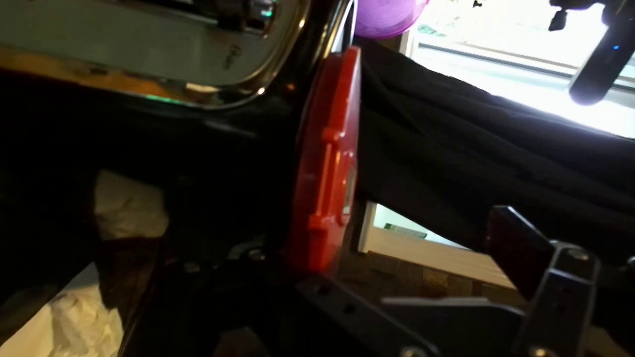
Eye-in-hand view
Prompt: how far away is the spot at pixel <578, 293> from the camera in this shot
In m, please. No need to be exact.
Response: approx. 0.09 m

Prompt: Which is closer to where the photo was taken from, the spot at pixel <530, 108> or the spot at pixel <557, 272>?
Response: the spot at pixel <557, 272>

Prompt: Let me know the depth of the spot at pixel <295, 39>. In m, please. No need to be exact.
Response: approx. 0.16 m

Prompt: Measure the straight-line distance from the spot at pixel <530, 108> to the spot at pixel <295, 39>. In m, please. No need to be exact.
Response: approx. 0.88 m

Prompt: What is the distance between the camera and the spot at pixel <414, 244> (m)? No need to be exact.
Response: approx. 0.72 m

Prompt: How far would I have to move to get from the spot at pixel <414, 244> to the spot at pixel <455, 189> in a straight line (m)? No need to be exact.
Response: approx. 0.13 m

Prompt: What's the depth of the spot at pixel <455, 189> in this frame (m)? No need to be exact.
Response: approx. 0.71 m

